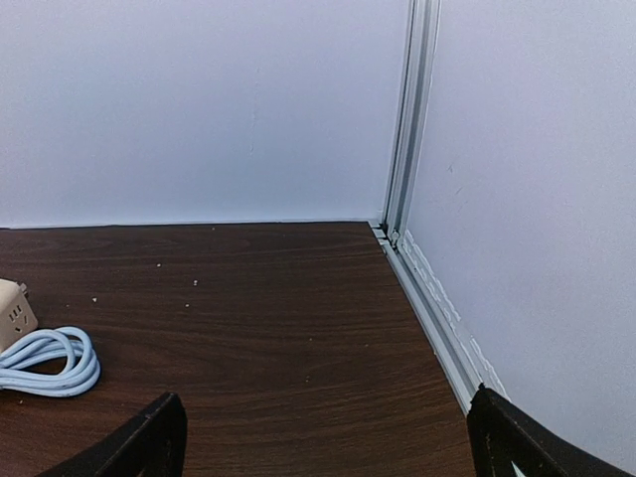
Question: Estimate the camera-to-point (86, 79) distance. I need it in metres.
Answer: 0.340m

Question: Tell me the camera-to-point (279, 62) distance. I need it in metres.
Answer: 0.379m

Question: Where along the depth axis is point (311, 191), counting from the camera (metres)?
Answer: 0.471m

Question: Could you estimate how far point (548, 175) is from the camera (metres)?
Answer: 0.215m

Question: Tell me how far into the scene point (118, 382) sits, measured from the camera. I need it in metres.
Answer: 0.216m

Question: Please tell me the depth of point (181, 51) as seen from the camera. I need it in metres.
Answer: 0.351m

